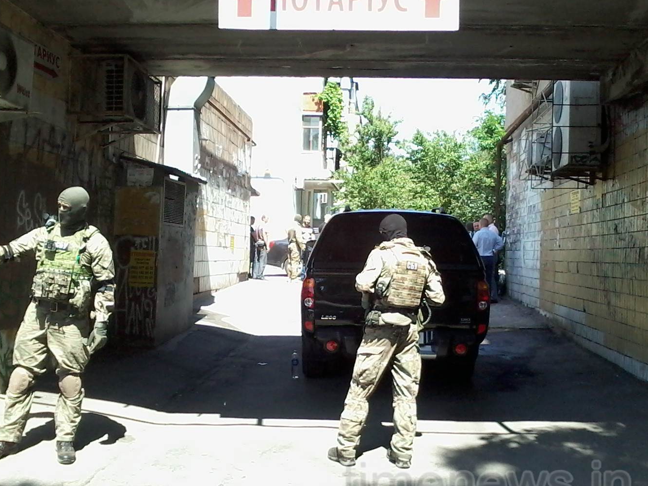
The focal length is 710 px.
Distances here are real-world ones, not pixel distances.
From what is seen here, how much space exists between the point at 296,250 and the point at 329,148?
1242cm

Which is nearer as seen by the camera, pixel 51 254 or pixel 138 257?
pixel 51 254

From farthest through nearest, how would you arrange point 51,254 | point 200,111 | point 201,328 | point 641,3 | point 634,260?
1. point 200,111
2. point 201,328
3. point 634,260
4. point 641,3
5. point 51,254

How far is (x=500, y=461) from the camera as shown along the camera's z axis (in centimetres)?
511

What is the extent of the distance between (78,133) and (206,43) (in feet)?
5.68

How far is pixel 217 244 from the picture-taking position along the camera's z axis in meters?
14.4

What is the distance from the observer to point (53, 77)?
24.1ft

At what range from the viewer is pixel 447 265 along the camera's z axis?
6911mm

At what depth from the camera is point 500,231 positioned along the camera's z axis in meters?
18.7

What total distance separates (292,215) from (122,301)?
17941 mm

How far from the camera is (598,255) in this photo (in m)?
9.15

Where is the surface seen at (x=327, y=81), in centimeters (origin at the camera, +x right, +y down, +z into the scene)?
(13, -678, 2971)

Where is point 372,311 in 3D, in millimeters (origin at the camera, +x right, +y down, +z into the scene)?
(348, 488, 5067)

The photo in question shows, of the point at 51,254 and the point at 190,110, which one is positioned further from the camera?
the point at 190,110

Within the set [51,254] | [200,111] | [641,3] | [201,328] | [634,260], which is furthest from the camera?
[200,111]

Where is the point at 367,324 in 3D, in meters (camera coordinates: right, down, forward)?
(0.31, 0.58, 5.08)

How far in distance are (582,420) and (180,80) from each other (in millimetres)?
8564

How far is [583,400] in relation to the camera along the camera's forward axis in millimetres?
6977

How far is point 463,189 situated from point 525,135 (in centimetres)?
1633

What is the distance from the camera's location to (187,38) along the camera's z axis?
7.72 meters

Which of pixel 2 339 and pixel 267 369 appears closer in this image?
pixel 2 339

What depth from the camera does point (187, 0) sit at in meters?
6.57

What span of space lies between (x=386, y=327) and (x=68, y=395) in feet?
7.36
